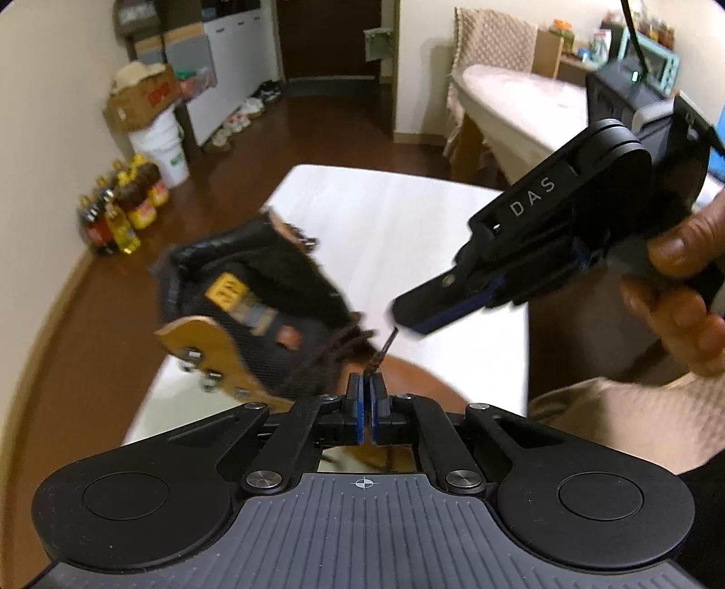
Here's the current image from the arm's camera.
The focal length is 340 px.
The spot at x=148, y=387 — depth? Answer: Roughly 102.6 cm.
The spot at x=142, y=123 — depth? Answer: Roughly 137.9 cm.
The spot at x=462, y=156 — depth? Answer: Roughly 113.5 cm.
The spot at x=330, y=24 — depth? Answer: Roughly 237.3 cm.
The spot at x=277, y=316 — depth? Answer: Roughly 23.6 cm.
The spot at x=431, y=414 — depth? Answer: Roughly 9.1 cm.
